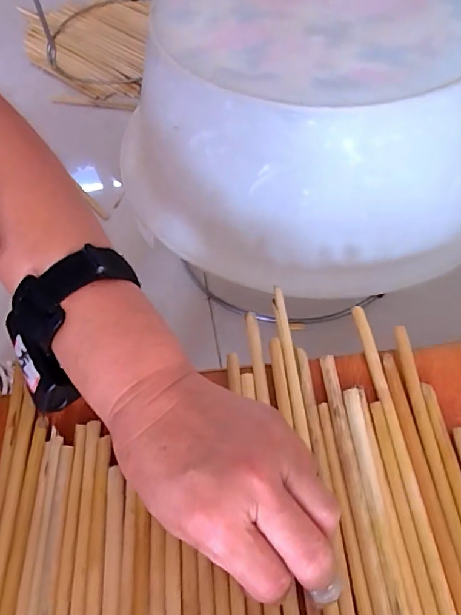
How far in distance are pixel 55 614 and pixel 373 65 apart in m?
0.435

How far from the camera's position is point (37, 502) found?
275mm

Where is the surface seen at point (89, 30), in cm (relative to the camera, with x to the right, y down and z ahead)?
(-32.7, -64.3, 101.2)

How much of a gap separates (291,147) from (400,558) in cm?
28.5

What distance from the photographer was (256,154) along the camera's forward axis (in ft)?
1.190

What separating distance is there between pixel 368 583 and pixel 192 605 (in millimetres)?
95

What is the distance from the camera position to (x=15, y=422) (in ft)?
0.976

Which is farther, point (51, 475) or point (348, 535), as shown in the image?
point (51, 475)

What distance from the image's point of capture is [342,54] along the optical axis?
1.198 ft

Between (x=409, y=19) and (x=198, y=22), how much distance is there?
192mm

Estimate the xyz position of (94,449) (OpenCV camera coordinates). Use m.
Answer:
(-0.087, 0.091, 0.288)

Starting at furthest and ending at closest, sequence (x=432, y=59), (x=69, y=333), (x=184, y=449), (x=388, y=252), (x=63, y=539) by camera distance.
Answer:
(x=388, y=252) > (x=432, y=59) > (x=63, y=539) > (x=69, y=333) > (x=184, y=449)

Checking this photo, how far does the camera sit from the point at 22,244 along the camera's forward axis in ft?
0.801

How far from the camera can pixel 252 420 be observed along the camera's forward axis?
0.227 m

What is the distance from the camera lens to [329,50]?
0.370 metres

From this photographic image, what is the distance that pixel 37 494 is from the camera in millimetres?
277

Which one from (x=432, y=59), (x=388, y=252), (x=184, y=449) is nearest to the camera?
(x=184, y=449)

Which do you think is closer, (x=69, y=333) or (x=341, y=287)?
(x=69, y=333)

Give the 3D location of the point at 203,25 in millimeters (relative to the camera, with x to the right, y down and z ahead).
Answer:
(-26, -266, 410)

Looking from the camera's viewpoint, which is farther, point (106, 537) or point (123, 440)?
point (106, 537)

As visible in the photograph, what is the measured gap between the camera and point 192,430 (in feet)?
0.718

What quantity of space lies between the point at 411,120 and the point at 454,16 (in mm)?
135

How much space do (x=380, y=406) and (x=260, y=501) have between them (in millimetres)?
121
